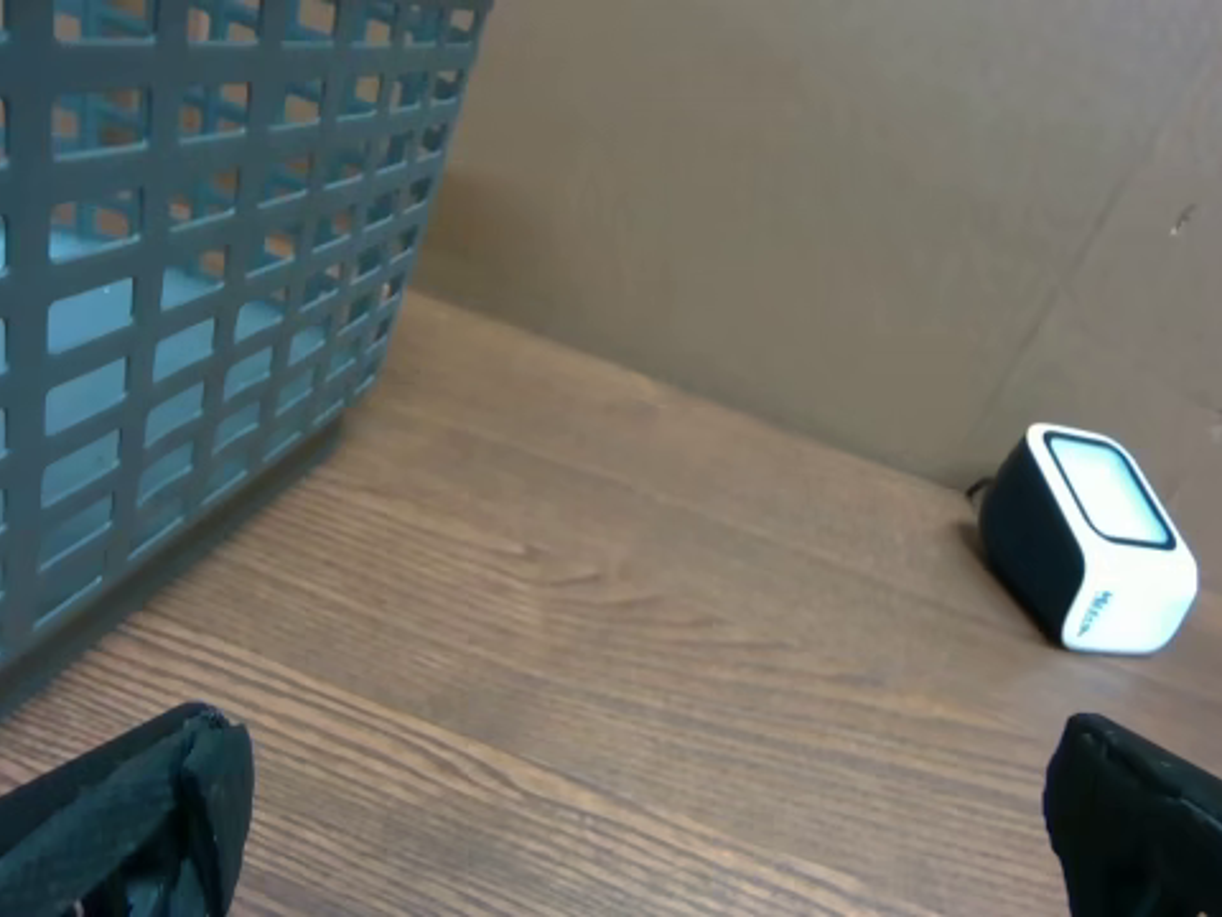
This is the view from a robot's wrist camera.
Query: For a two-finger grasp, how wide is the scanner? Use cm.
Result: 14.0 centimeters wide.
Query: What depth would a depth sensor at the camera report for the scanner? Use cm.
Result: Roughly 45.7 centimeters from the viewpoint.
